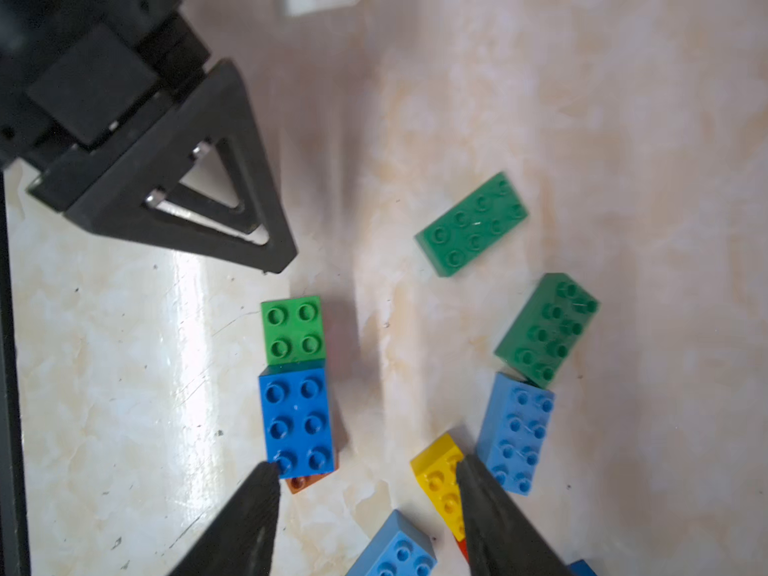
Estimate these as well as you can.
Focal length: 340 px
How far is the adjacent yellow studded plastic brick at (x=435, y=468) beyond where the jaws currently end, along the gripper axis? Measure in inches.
3.1 inches

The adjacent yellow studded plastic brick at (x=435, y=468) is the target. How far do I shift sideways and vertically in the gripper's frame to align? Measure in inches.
right: 1.6 inches, then down: 3.8 inches

